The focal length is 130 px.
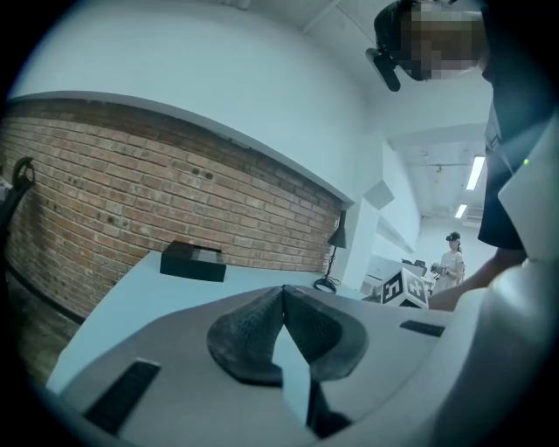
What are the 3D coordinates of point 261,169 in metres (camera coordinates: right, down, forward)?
(-0.115, -0.324, 0.753)

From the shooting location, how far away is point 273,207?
819mm

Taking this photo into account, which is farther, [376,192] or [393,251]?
[393,251]

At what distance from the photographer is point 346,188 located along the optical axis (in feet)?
3.155

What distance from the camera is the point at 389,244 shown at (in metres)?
2.025

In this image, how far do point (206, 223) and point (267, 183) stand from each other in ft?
1.382

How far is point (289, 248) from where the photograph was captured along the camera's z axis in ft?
2.985

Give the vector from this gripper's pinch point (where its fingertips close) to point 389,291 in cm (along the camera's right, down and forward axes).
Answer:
(18.9, 6.9, 7.1)

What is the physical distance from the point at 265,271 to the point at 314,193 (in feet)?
2.186

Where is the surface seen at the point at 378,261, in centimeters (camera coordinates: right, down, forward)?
(114.9, 44.8, 130.2)

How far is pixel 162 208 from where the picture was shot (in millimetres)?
517

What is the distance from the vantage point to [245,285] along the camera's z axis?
548mm

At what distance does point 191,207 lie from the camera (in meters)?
0.590

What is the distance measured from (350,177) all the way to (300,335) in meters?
1.164

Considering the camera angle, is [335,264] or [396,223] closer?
[335,264]

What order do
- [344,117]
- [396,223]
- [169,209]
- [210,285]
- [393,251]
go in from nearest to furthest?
[210,285] → [169,209] → [344,117] → [396,223] → [393,251]

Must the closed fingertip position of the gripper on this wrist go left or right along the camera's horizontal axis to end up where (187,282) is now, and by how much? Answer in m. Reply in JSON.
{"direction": "left", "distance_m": 0.356}

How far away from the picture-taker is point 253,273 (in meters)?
0.705

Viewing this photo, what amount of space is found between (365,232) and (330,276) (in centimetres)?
50.4

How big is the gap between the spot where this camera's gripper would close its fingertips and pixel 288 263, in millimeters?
845

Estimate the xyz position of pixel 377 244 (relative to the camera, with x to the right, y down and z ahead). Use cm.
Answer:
(144.5, 30.7, 168.7)

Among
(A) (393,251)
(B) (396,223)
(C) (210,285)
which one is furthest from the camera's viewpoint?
(A) (393,251)

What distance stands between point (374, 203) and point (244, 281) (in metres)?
1.272

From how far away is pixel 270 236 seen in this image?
0.828 meters

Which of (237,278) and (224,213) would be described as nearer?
(237,278)

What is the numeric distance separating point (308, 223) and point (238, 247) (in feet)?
1.743

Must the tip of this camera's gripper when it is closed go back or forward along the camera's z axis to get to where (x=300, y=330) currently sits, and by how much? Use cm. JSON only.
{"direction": "back", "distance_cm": 2.5}
